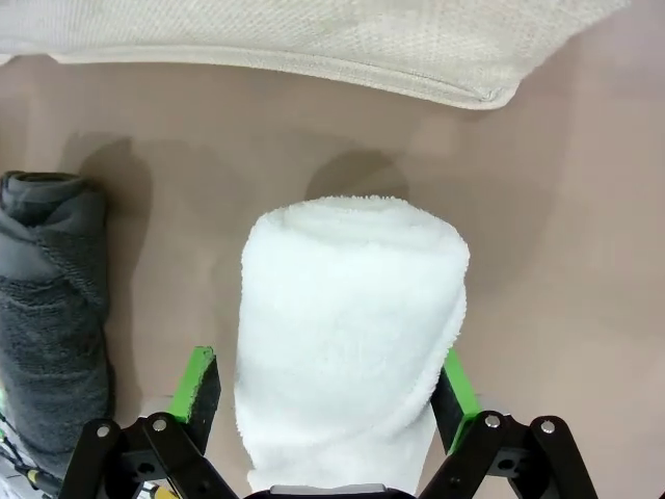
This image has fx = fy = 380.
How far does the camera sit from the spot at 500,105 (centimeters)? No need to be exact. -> 14 cm
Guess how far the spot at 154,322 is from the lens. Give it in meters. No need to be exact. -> 0.21 m
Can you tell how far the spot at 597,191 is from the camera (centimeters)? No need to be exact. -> 15 cm
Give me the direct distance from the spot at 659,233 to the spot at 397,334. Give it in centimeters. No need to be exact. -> 17 cm
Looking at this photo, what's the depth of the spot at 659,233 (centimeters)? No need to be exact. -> 15 cm
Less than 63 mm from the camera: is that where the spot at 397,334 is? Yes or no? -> no
